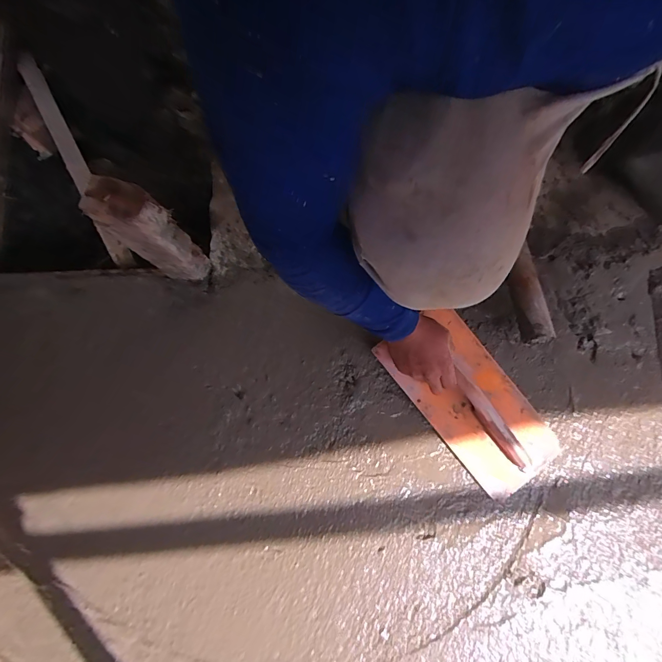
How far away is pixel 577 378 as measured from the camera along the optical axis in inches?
24.98

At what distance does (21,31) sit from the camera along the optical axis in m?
0.796

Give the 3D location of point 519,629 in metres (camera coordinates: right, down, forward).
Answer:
(0.302, 0.477, 0.561)

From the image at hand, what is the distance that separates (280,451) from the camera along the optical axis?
2.073 ft

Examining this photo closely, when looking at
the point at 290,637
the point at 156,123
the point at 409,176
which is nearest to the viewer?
the point at 409,176

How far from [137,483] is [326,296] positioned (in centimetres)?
48.4

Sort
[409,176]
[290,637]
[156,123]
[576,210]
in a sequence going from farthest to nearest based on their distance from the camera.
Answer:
[156,123] > [576,210] > [290,637] > [409,176]

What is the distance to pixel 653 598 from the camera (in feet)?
1.848

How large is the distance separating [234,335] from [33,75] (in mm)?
822

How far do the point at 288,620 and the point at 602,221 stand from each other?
3.065 feet

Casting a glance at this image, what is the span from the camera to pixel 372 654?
565 millimetres

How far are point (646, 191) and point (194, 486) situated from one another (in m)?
1.006

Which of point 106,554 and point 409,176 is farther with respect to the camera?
point 106,554

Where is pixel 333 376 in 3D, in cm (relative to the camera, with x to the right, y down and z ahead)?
(0.5, 8.5, 65.3)

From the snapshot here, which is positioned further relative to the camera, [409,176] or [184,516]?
[184,516]

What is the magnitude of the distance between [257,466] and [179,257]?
386 mm

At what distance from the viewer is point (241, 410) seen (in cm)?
64.8

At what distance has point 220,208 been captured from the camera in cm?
74.2

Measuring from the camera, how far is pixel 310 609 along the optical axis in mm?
578

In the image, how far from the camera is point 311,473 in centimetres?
62.2

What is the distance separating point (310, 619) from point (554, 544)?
42.2 cm

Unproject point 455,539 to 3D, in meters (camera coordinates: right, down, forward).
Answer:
(0.211, 0.353, 0.594)
